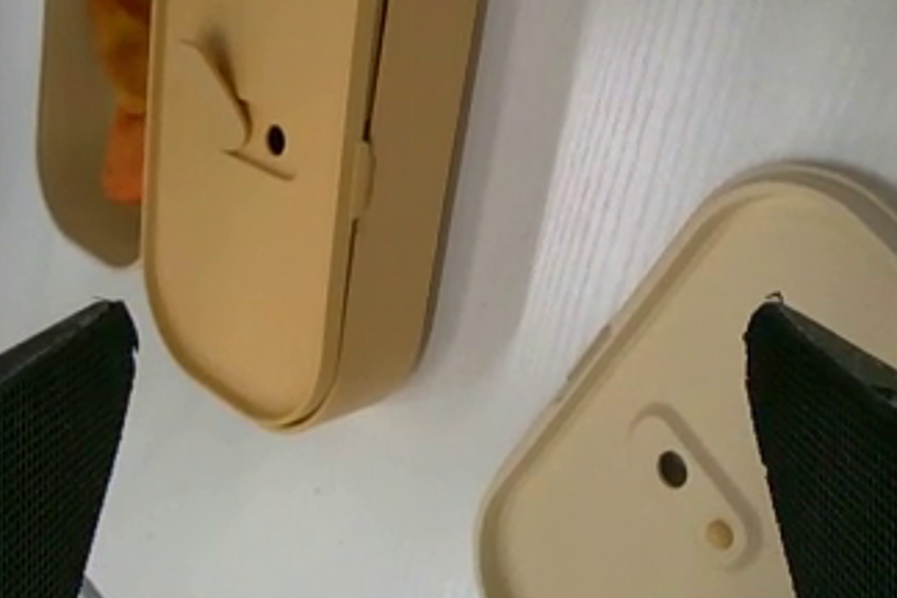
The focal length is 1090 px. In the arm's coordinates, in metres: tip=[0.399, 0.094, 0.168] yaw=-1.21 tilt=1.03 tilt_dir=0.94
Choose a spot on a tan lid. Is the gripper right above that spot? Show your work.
Tan lid: pixel (635, 580)
Where the gripper would land: (846, 232)
Error right in the image: about -0.059 m
Error up in the image: about -0.105 m
Image right, in the arm's axes = (cos(yaw), sin(yaw)) = (cos(-1.21), sin(-1.21)) = (0.353, -0.936)
Image up, in the arm's axes = (-sin(yaw), cos(yaw)) = (0.936, 0.353)
Move = error right * image right + error up * image up = -0.059 * (0.353, -0.936) + (-0.105) * (0.936, 0.353) = (-0.119, 0.018) m
Goal = tip + move = (0.399, 0.094) + (-0.119, 0.018) = (0.280, 0.112) m
Distance to move = sqrt((-0.119)^2 + 0.018^2) = 0.120 m
Lined up (within 0.02 m)? 0.120 >= 0.02, so no
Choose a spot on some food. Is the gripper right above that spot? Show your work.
Food: pixel (117, 6)
Where the gripper would land: (846, 232)
Error right in the image: about -0.301 m
Error up in the image: about 0.067 m
Image right, in the arm's axes = (cos(yaw), sin(yaw)) = (cos(-1.21), sin(-1.21)) = (0.353, -0.936)
Image up, in the arm's axes = (-sin(yaw), cos(yaw)) = (0.936, 0.353)
Move = error right * image right + error up * image up = -0.301 * (0.353, -0.936) + 0.067 * (0.936, 0.353) = (-0.044, 0.305) m
Goal = tip + move = (0.399, 0.094) + (-0.044, 0.305) = (0.355, 0.399) m
Distance to move = sqrt((-0.044)^2 + 0.305^2) = 0.308 m
Lined up (within 0.02 m)? 0.308 >= 0.02, so no
